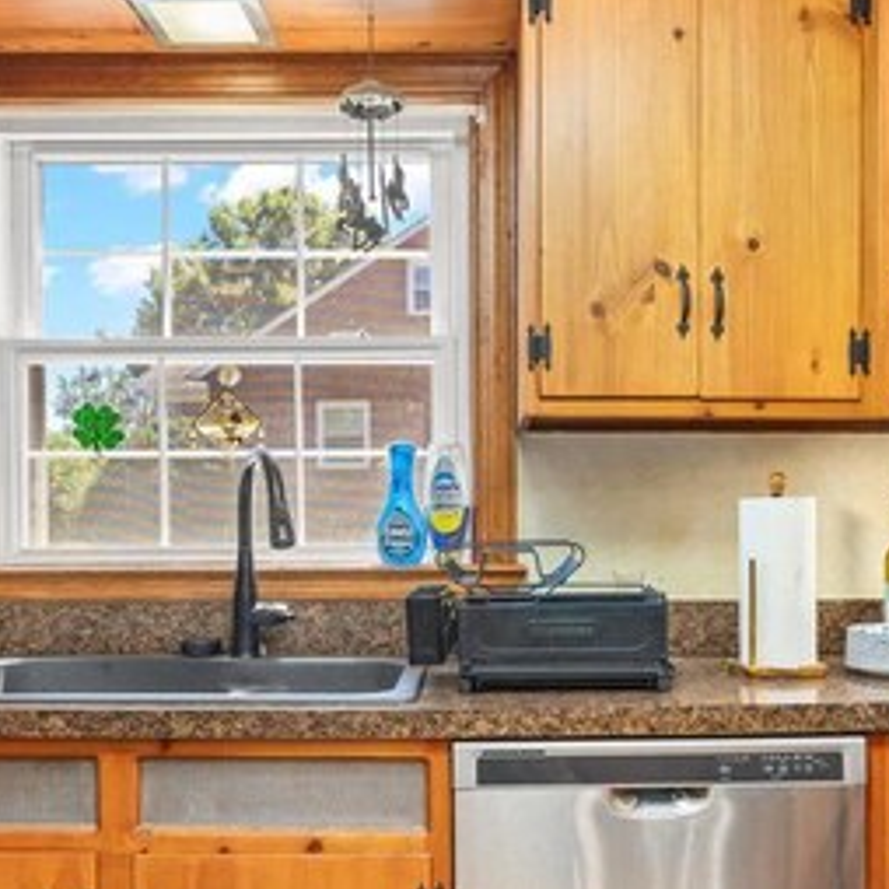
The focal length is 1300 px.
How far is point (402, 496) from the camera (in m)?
2.59
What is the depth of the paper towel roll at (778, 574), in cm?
224.2
